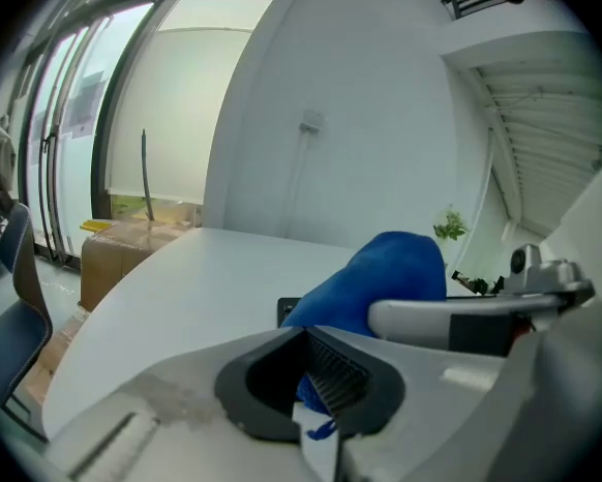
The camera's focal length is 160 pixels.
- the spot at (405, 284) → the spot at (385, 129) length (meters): 0.900
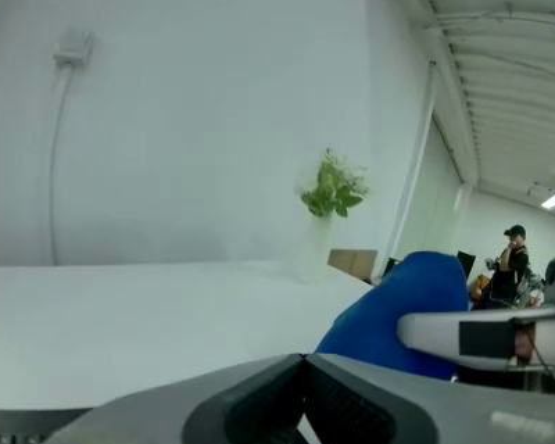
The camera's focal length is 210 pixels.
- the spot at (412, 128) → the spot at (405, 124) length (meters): 0.130
